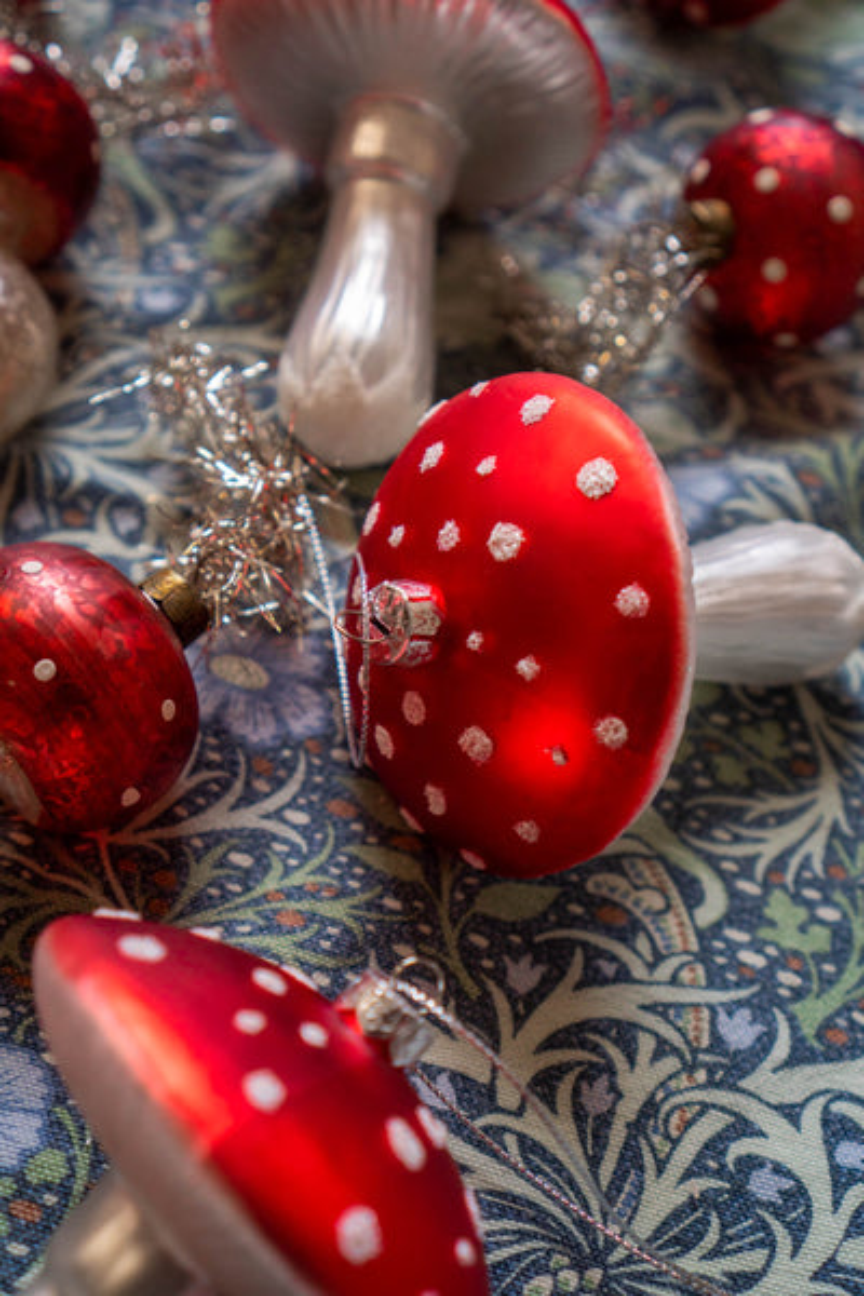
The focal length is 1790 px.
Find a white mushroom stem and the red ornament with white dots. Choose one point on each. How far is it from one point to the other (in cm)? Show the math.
White mushroom stem: at (370, 286), depth ~ 31.4 cm
Red ornament with white dots: at (523, 625), depth ~ 24.9 cm
Offset across the image ~ 6.5 cm
Depth offset = 31.4 - 24.9 = 6.5 cm
Straight-line distance = sqrt(offset across the image**2 + depth offset**2) = sqrt(6.5**2 + 6.5**2) = 9.2 cm
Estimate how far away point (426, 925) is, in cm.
27.2
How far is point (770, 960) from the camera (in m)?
0.278
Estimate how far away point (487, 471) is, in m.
0.254
